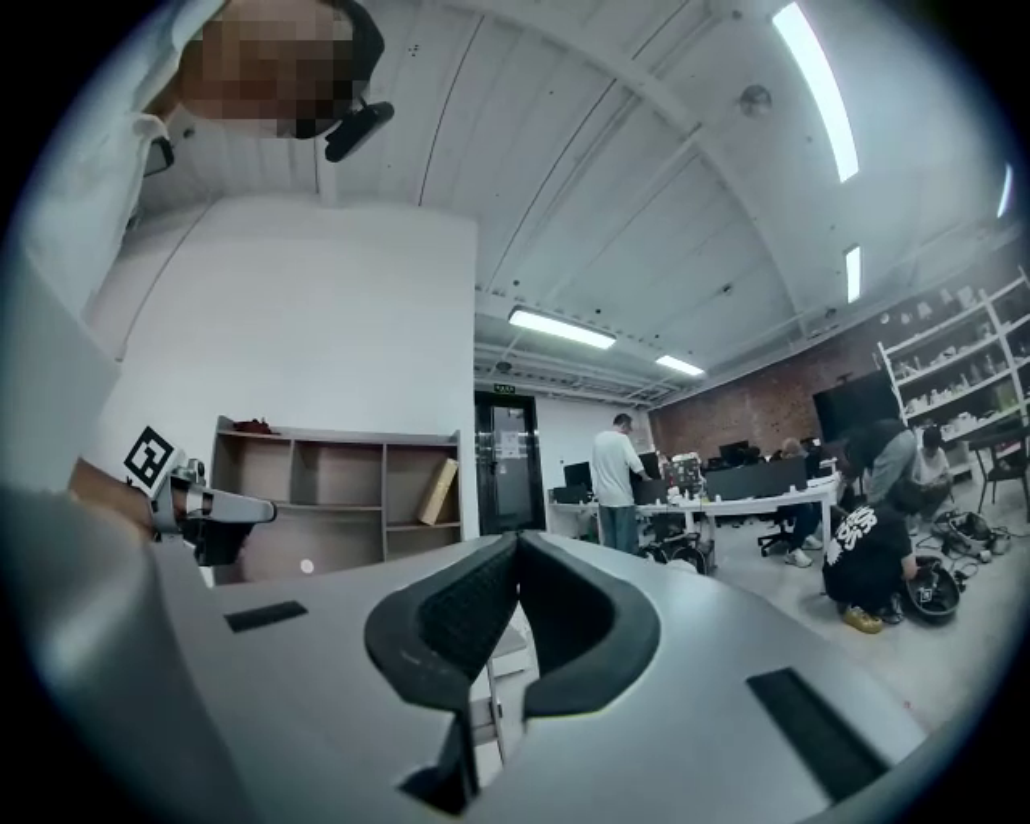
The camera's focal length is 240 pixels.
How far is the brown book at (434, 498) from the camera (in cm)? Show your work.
True span ≈ 22.1 cm
Edges: (425, 522), (451, 459)
Span in the image = sqrt((451 - 425)^2 + (522 - 459)^2) = 68 px
Distance = focal length * true span / span in the image = 240 * 22.1 / 68 = 78.0 cm
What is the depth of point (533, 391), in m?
4.45
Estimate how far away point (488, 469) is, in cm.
391.6
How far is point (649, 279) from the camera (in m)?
2.04
